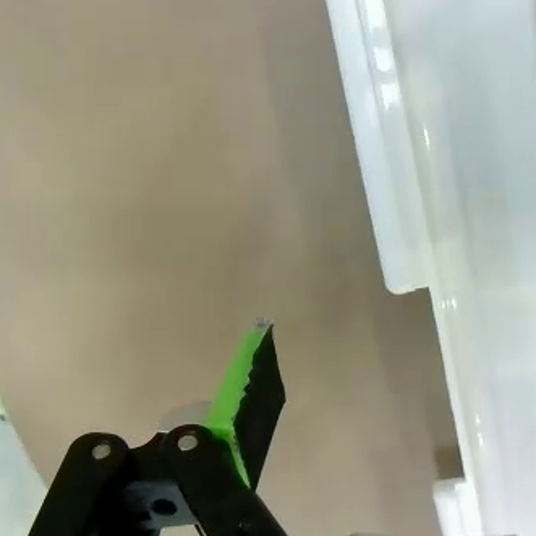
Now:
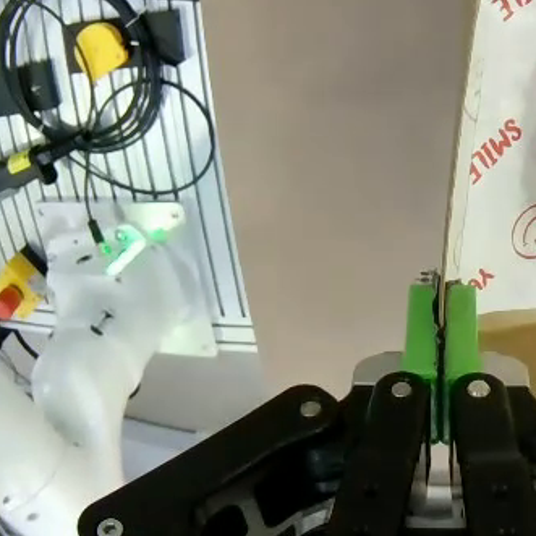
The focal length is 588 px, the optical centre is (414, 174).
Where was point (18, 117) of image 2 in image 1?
out of view
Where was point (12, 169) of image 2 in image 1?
out of view
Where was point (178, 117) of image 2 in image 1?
out of view
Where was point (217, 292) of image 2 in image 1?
hidden
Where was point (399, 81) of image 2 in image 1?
[144, 140]
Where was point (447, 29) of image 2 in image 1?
[206, 21]
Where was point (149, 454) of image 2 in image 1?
out of view
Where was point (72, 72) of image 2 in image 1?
out of view
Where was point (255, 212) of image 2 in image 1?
[16, 386]
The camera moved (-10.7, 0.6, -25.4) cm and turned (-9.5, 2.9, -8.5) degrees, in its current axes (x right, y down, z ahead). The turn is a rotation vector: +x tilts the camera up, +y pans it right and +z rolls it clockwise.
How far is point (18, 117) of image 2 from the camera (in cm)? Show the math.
Match in image 1: out of view, so can't triangulate
Depth ≈ 64.0 cm
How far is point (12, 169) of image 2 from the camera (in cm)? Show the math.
Match in image 1: out of view, so can't triangulate
Depth ≈ 62.7 cm
